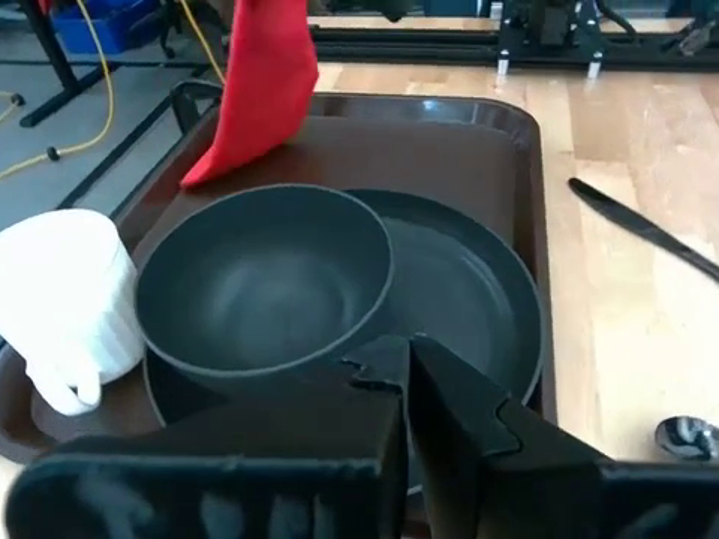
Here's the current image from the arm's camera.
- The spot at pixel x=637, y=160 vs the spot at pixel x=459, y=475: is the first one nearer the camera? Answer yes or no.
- No.
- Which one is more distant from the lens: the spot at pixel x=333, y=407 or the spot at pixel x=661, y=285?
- The spot at pixel x=661, y=285.
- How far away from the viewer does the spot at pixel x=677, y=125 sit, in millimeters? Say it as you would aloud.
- Five hundred millimetres.
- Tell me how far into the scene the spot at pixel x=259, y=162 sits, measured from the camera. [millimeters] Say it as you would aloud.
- Four hundred ninety-two millimetres.
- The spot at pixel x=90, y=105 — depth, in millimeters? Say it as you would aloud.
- Two thousand three hundred eighteen millimetres.
